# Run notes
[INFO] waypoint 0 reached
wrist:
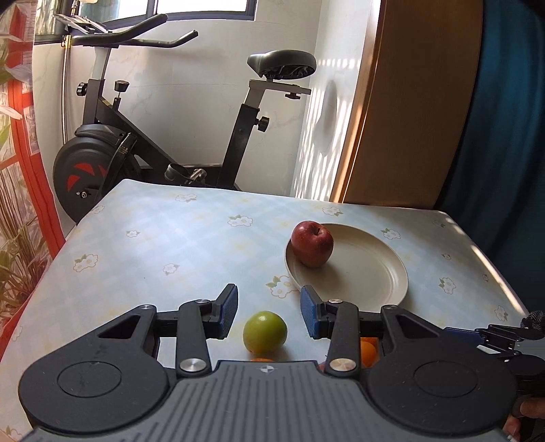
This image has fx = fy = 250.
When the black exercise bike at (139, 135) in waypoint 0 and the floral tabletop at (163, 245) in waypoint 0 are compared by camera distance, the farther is the black exercise bike.
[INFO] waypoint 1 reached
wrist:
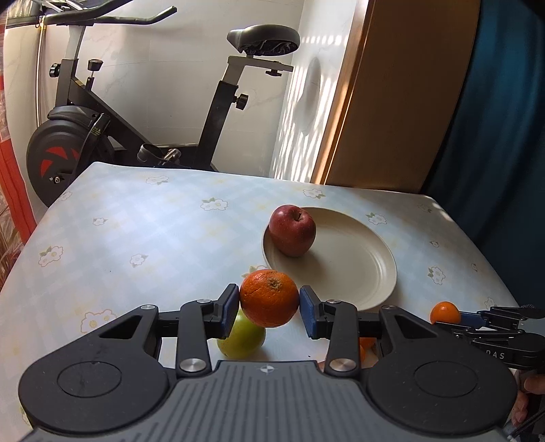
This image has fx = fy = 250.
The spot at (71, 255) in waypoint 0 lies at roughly 32.3 cm from the camera.
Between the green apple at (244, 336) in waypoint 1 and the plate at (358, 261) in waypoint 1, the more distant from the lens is the plate.
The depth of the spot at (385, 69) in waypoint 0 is 41.6 cm.
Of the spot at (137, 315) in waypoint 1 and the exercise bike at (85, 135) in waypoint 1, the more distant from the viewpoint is the exercise bike at (85, 135) in waypoint 1.
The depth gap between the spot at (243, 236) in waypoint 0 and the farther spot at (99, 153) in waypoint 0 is 33.7 cm.
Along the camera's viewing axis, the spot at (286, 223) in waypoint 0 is 47.3 cm out.
